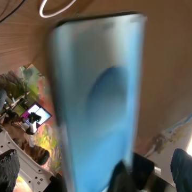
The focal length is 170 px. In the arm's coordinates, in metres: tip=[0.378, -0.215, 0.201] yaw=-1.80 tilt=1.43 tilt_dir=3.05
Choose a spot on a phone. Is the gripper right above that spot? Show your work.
Phone: pixel (96, 96)
Spot straight below the gripper: (64, 129)
Offset right in the picture ≈ 0.021 m
Offset up in the picture ≈ -0.016 m (measured parallel to the ground, though from here the point appears above the landing spot)
Picture right, in the arm's axes = (cos(yaw), sin(yaw)) = (cos(-1.80), sin(-1.80)) = (-0.227, -0.974)
Picture up, in the arm's axes = (-sin(yaw), cos(yaw)) = (0.974, -0.227)
Move = offset right × picture right + offset up × picture up = 0.021 × (-0.227, -0.974) + (-0.016) × (0.974, -0.227) = (-0.020, -0.017) m
Goal = tip + move = (0.378, -0.215) + (-0.020, -0.017) = (0.358, -0.232) m
Length of the move = √((-0.020)² + (-0.017)²) = 0.026 m
Lined up (within 0.02 m)? 0.026 ≥ 0.02, so no
